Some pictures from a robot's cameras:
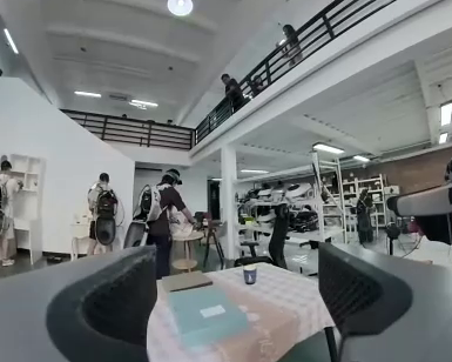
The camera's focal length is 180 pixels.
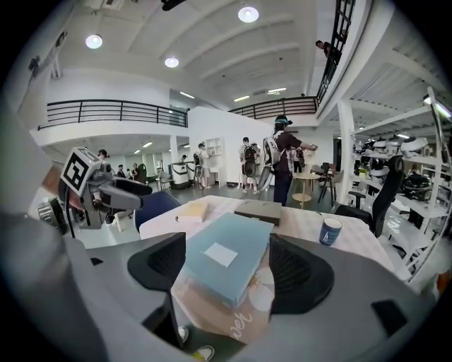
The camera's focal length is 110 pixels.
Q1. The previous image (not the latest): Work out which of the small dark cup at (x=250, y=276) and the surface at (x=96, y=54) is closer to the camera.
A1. the small dark cup at (x=250, y=276)

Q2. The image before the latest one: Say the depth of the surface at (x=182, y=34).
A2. 14.7ft

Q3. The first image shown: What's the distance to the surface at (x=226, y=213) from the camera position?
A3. 11.7ft

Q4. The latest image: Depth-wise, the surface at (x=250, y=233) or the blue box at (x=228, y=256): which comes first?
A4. the blue box at (x=228, y=256)

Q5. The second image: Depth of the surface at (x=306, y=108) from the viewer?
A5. 11.1ft

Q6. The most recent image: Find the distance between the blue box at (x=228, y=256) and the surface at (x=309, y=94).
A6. 27.5ft

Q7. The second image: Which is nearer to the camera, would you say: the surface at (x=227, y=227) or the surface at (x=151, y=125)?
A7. the surface at (x=227, y=227)

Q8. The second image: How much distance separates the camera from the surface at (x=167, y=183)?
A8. 14.6ft

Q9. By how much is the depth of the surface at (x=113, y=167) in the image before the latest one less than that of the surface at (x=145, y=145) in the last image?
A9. 4.7ft

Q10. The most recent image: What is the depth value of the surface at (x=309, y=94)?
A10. 14.3ft

